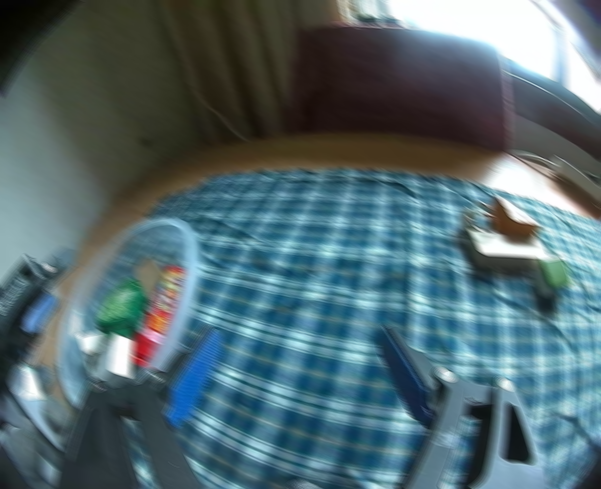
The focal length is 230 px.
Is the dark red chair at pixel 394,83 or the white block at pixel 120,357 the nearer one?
the white block

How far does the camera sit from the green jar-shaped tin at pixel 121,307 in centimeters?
about 14 cm

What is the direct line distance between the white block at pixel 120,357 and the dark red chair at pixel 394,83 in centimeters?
about 53 cm

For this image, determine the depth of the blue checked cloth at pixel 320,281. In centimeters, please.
about 17 cm

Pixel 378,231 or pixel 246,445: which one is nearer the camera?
pixel 246,445

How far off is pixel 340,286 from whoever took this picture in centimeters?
about 16 cm

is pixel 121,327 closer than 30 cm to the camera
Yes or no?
yes

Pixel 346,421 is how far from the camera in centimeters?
about 10 cm

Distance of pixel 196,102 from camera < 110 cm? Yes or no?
yes

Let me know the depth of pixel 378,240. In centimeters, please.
about 18 cm

